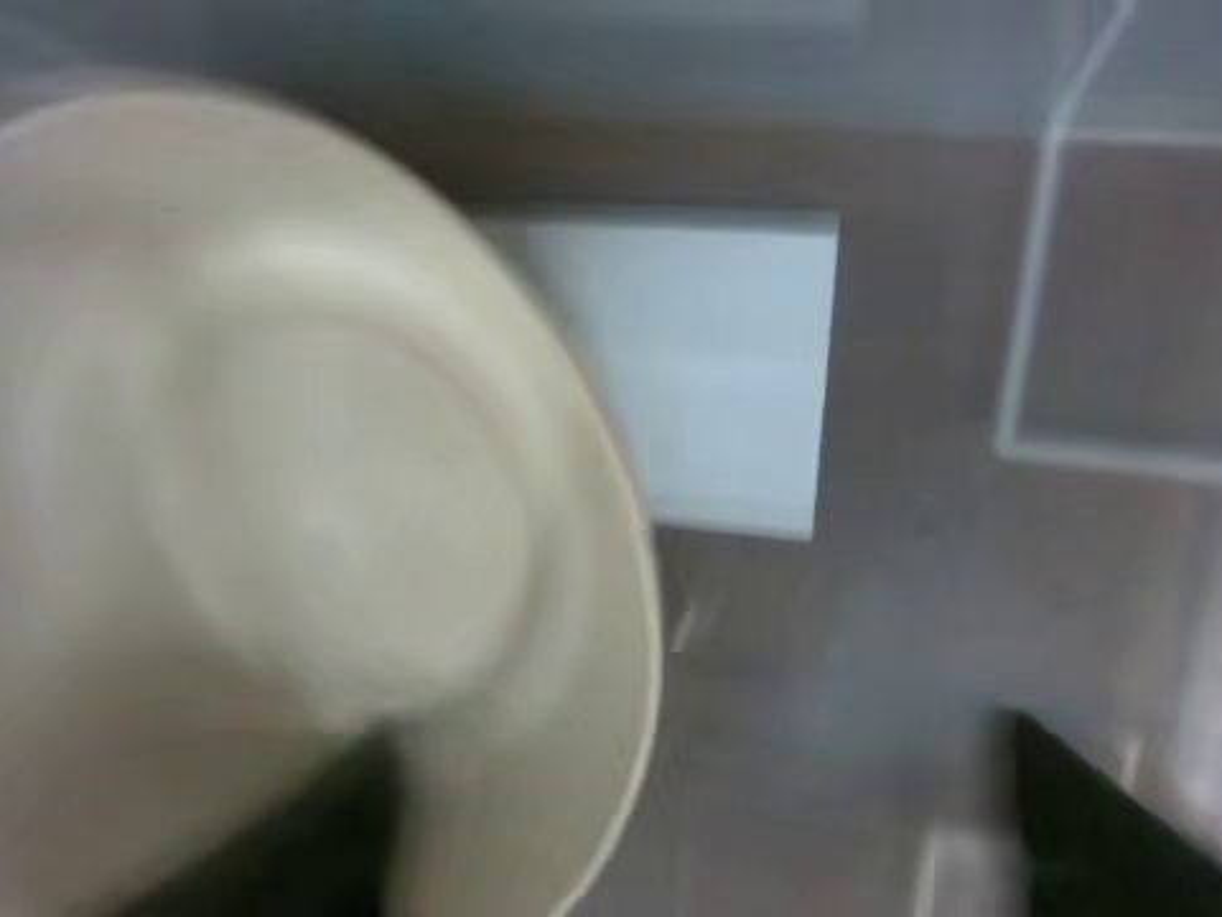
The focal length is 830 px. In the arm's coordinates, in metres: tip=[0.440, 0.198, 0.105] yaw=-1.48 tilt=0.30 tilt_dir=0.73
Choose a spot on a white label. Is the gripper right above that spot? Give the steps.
White label: at (691, 370)
Going straight down, the gripper lands at: (768, 509)
Gap right in the image ~ -0.019 m
Gap up in the image ~ 0.035 m
Image right, in the arm's axes = (cos(yaw), sin(yaw)) = (cos(-1.48), sin(-1.48)) = (0.091, -0.996)
Image up, in the arm's axes = (-sin(yaw), cos(yaw)) = (0.996, 0.091)
Move = gap right * image right + gap up * image up = -0.019 * (0.091, -0.996) + 0.035 * (0.996, 0.091) = (0.033, 0.022) m
Goal = tip + move = (0.440, 0.198) + (0.033, 0.022) = (0.473, 0.220) m
Length of the move = sqrt(0.033**2 + 0.022**2) = 0.040 m
Lined up (within 0.02 m)? 0.040 >= 0.02, so no
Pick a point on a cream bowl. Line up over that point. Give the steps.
Cream bowl: at (258, 510)
Going straight down, the gripper lands at: (768, 509)
Gap right in the image ~ -0.134 m
Gap up in the image ~ -0.004 m
Image right, in the arm's axes = (cos(yaw), sin(yaw)) = (cos(-1.48), sin(-1.48)) = (0.091, -0.996)
Image up, in the arm's axes = (-sin(yaw), cos(yaw)) = (0.996, 0.091)
Move = gap right * image right + gap up * image up = -0.134 * (0.091, -0.996) + (-0.004) * (0.996, 0.091) = (-0.016, 0.133) m
Goal = tip + move = (0.440, 0.198) + (-0.016, 0.133) = (0.424, 0.331) m
Length of the move = sqrt((-0.016)**2 + 0.133**2) = 0.134 m
Lined up already (within 0.02 m)? 0.134 >= 0.02, so no
